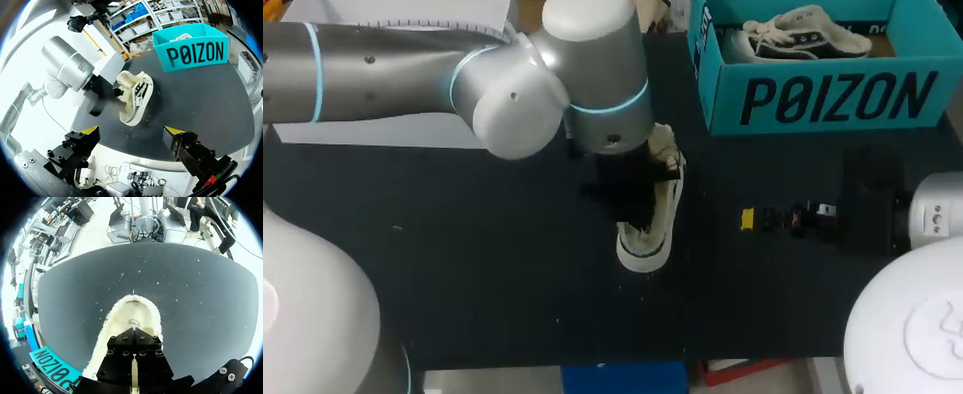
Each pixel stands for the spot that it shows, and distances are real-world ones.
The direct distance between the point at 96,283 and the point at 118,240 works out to 876 millimeters.
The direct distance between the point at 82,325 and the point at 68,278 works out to 136 millimeters.
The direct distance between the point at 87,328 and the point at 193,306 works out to 224 millimeters.
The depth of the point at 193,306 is 131 millimeters.
